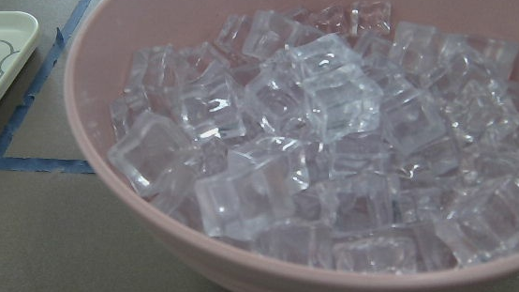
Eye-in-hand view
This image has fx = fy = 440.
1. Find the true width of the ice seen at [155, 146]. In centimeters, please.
2.8
